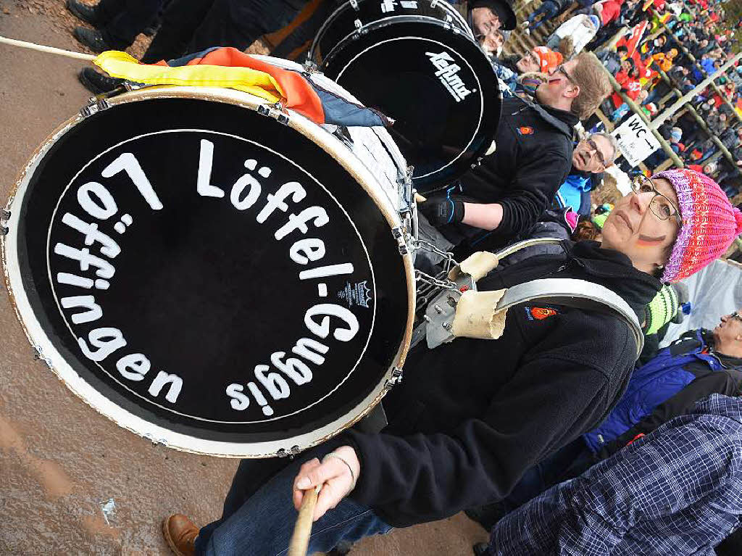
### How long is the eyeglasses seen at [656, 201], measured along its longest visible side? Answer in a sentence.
I make the eyeglasses seen at [656, 201] about 0.13 m.

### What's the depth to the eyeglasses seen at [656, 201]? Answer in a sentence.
Its depth is about 1.61 m.

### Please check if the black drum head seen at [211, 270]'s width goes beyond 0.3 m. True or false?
True.

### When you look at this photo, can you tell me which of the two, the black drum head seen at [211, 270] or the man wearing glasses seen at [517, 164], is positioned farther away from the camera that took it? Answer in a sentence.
The man wearing glasses is more distant.

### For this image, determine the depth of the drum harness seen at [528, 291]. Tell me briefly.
Roughly 1.34 m from the viewpoint.

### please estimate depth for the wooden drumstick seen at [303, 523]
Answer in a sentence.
The wooden drumstick seen at [303, 523] sits about 1.11 m away.

